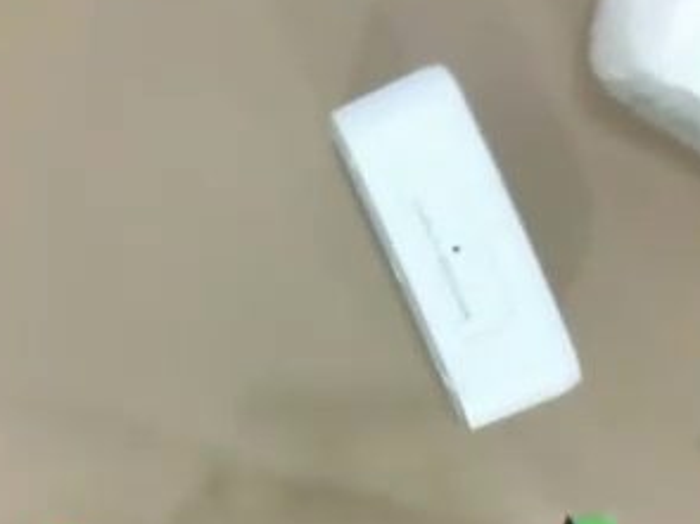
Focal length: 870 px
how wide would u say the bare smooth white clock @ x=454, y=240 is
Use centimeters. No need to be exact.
5 cm, roughly.
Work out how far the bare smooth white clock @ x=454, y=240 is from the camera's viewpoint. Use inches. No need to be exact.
12 in, roughly.
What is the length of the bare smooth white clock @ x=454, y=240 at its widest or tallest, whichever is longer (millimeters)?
around 133 mm
